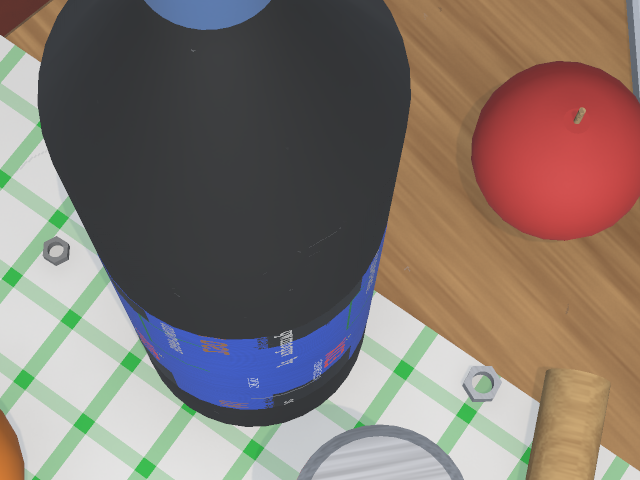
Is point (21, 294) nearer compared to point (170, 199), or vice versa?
point (170, 199)

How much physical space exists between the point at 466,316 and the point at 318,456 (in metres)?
0.165

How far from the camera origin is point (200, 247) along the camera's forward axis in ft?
1.029

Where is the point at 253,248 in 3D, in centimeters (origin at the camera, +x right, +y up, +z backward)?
(-1.5, -0.2, -31.5)

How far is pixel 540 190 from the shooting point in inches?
20.29

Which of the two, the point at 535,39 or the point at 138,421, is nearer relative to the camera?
the point at 138,421

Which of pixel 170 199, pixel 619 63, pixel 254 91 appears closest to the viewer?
pixel 254 91

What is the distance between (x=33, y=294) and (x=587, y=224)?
0.217 metres

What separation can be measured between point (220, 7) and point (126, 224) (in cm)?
7.4

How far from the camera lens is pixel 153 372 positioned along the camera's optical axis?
546 mm

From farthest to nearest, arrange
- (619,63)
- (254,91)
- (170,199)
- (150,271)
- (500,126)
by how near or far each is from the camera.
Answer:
(619,63) > (500,126) > (150,271) > (170,199) > (254,91)

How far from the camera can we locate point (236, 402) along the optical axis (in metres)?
0.489

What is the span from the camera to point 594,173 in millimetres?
511

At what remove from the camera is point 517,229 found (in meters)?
0.547

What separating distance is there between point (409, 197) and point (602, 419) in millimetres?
119

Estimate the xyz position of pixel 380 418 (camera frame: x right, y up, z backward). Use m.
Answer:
(0.023, -0.069, -0.542)

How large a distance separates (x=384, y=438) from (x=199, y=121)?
15.0 centimetres

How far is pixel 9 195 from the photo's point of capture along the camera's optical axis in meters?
0.566

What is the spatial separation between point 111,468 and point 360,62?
0.904 ft

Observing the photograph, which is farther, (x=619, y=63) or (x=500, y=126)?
(x=619, y=63)

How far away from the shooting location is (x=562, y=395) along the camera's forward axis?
522 mm

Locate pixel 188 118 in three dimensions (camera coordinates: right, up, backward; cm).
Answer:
(-2.7, 2.5, -28.7)

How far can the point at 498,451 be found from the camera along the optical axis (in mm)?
539
